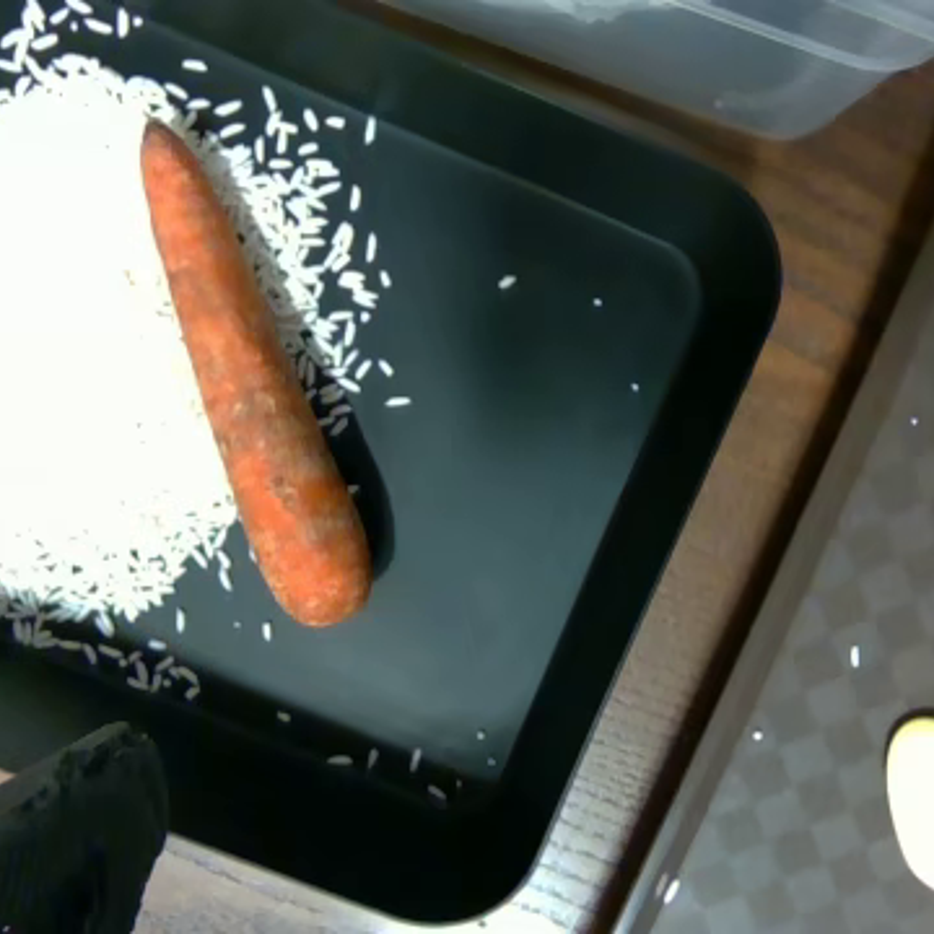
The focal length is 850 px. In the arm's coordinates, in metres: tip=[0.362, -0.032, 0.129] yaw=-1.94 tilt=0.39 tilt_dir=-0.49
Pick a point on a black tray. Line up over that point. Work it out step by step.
Black tray: pixel (530, 476)
Going straight down, the gripper lands at: (523, 560)
Error right in the picture ~ 0.002 m
Error up in the picture ~ 0.023 m
Picture right, in the arm's axes = (cos(yaw), sin(yaw)) = (cos(-1.94), sin(-1.94)) = (-0.361, -0.933)
Picture up, in the arm's axes = (-sin(yaw), cos(yaw)) = (0.933, -0.361)
Move = error right * picture right + error up * picture up = 0.002 * (-0.361, -0.933) + 0.023 * (0.933, -0.361) = (0.021, -0.010) m
Goal = tip + move = (0.362, -0.032) + (0.021, -0.010) = (0.383, -0.042) m
Distance to move = sqrt(0.021**2 + (-0.010)**2) = 0.023 m
Lined up to begin with (within 0.02 m)? 0.023 >= 0.02, so no
